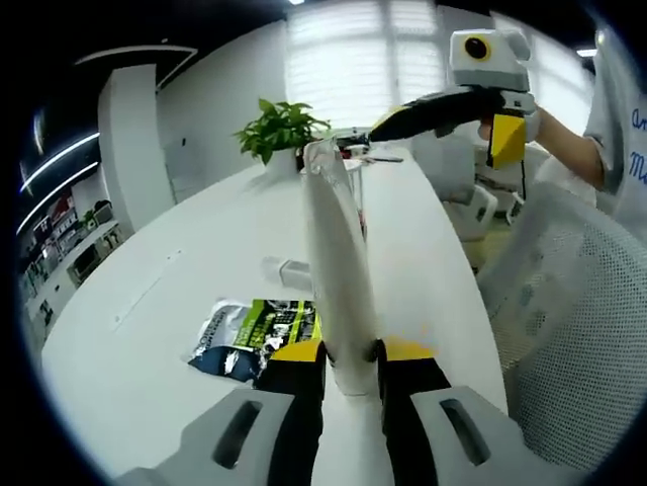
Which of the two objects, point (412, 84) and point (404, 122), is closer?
point (404, 122)

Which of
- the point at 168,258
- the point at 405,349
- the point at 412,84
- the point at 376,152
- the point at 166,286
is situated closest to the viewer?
the point at 405,349

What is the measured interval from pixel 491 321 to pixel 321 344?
22.8cm

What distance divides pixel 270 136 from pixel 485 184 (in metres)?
1.903

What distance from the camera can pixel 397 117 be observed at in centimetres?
15.3

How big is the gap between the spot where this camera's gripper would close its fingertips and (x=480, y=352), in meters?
0.159

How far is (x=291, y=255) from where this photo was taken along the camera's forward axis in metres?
0.349

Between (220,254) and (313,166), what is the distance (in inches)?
15.33

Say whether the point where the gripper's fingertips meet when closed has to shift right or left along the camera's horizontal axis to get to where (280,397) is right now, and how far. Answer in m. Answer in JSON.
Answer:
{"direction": "left", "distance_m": 0.019}

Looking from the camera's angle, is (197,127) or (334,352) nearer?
(334,352)

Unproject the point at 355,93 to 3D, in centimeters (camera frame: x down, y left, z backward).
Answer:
(-154.8, -10.6, -173.8)

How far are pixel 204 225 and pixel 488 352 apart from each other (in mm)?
678

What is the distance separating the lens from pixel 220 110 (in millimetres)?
1891

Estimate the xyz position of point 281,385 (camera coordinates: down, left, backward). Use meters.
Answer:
(0.051, 0.024, -0.066)

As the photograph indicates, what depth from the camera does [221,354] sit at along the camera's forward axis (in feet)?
0.614

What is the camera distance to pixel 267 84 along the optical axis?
1729mm

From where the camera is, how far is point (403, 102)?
170.9cm

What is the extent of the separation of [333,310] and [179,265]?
43.5 cm

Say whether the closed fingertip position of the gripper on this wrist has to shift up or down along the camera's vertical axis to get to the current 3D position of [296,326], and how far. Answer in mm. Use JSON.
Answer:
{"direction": "down", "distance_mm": 36}

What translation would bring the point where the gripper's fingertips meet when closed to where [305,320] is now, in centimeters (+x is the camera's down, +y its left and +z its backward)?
(3.1, 4.1, -10.5)

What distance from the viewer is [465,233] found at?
3.564ft

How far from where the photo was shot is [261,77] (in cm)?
168.0

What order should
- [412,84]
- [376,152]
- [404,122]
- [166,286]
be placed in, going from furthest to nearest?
[412,84], [376,152], [166,286], [404,122]

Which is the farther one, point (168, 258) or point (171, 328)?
point (168, 258)

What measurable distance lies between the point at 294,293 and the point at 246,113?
8.319 feet

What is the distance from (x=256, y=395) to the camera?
56mm

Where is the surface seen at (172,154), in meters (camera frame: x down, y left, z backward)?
(-1.393, 2.558, -2.167)
